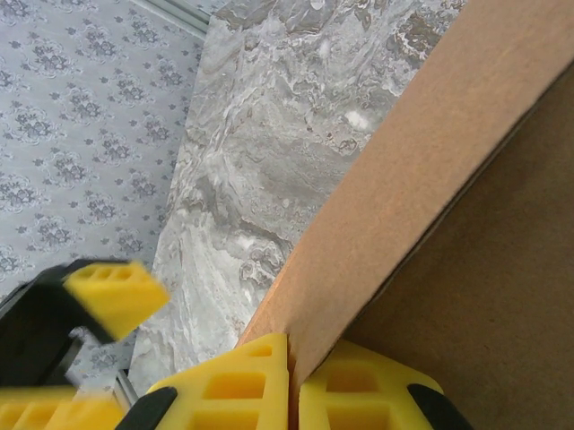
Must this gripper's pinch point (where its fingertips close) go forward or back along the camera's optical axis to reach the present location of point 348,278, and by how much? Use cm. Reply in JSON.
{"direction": "back", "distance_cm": 2.3}

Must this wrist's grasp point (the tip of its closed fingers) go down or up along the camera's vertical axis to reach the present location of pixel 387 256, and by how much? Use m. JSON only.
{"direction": "up", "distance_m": 0.028}

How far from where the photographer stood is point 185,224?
1.889 ft

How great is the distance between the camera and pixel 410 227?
2.30 inches

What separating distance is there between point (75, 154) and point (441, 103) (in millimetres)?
690

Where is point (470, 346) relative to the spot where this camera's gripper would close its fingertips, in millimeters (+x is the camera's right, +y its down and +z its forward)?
(52, 2, 7)

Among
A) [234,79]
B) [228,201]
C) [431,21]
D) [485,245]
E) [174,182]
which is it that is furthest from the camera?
[174,182]

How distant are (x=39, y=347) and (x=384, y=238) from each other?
23.5 centimetres

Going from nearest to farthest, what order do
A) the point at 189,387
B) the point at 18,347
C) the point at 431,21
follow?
the point at 189,387, the point at 18,347, the point at 431,21

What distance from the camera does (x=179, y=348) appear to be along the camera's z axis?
0.505 metres

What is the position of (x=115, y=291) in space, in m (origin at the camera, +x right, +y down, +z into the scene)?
(-0.108, 0.048, 0.218)

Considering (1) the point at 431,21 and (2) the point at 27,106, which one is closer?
(1) the point at 431,21

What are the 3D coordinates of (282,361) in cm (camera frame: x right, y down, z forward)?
(-0.1, 3.1, 7.3)

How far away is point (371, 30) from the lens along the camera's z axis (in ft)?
1.077

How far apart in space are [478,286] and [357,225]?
0.049 m

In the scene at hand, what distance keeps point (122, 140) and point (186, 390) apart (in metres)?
0.690

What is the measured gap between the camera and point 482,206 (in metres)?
0.097

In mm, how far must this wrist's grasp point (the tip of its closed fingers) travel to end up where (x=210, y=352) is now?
386

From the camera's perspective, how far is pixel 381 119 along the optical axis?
0.978 ft

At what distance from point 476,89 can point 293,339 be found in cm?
6.3

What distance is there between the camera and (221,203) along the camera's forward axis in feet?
1.608

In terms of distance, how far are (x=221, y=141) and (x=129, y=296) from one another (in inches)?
13.62

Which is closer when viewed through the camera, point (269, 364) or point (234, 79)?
point (269, 364)

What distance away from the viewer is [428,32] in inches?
10.92

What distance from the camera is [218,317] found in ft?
1.447

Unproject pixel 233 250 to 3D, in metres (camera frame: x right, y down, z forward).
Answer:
(-0.069, 0.044, 0.443)

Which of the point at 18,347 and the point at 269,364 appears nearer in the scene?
the point at 269,364
